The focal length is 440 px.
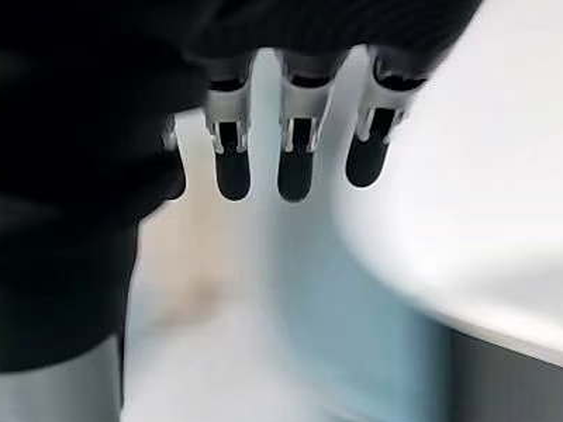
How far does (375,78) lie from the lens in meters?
0.128

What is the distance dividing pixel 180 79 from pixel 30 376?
4.5 centimetres

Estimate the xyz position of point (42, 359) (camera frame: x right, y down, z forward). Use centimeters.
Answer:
(-3.3, 2.0, 5.5)

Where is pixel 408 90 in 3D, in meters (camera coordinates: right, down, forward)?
(0.034, -0.032, 0.136)

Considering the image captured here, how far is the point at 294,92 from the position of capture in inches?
6.20

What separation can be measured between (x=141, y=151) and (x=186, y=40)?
1.4 centimetres

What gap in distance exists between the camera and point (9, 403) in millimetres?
56

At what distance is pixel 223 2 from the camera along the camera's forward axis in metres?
0.057

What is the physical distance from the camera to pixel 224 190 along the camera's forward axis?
0.707 ft

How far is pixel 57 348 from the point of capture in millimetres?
55

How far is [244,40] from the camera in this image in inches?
2.72

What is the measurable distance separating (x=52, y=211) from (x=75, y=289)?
11mm

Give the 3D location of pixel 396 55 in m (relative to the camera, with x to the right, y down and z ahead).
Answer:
(0.021, -0.028, 0.092)

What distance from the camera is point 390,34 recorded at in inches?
2.91

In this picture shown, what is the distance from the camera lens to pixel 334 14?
68 millimetres

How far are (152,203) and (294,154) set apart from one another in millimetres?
134
